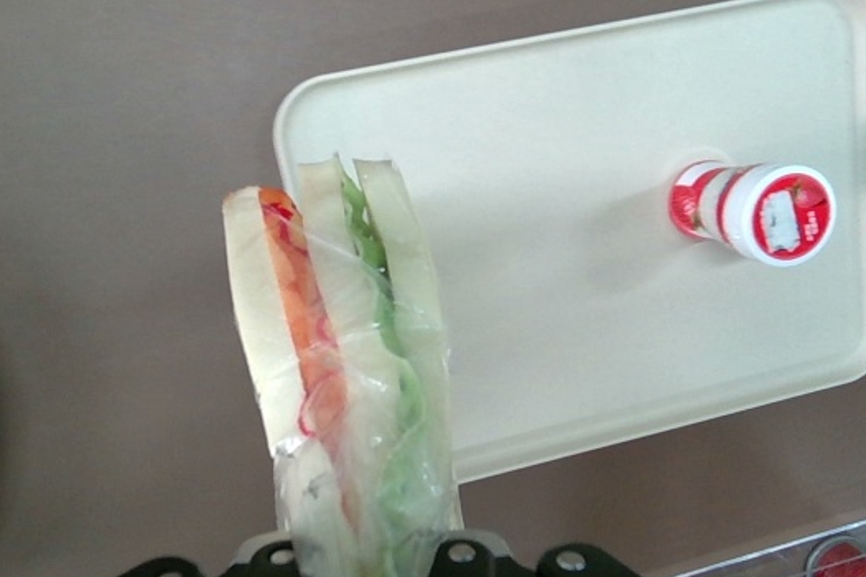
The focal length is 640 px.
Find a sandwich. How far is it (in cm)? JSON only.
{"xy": [351, 373], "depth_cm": 13.3}
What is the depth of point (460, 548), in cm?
11.7
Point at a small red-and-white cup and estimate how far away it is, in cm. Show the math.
Pixel: (754, 211)
Endpoints: (666, 209), (834, 218)
Size in pixels = √((834 − 666)² + (218 − 209)²) = 168 px
Physical size ≈ 9.2 cm
Distance = focal length × physical size ÷ size in pixels = 640 × 9.2 ÷ 168 = 35.0 cm
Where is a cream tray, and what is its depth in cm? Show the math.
Pixel: (577, 190)
Endpoints: (568, 32), (642, 435)
Size in pixels = √((642 − 568)² + (435 − 32)²) = 410 px
Physical size ≈ 26.8 cm
Distance = focal length × physical size ÷ size in pixels = 640 × 26.8 ÷ 410 = 41.8 cm
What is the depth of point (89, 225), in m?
0.362
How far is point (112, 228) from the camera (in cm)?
36.4
